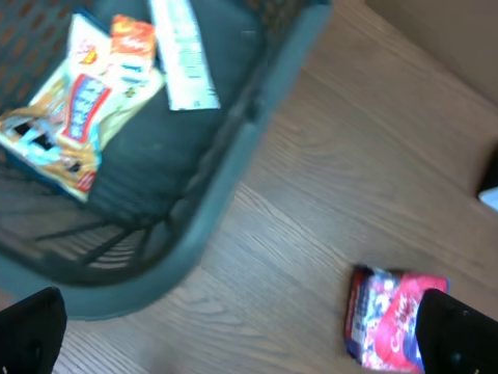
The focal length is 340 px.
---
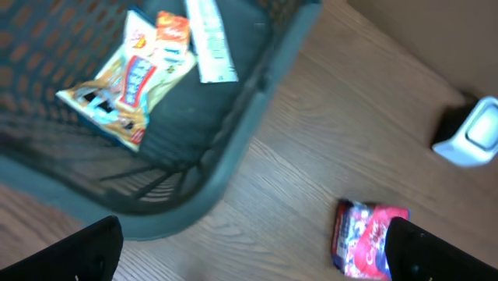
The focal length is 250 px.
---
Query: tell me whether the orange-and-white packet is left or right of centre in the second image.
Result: Left.
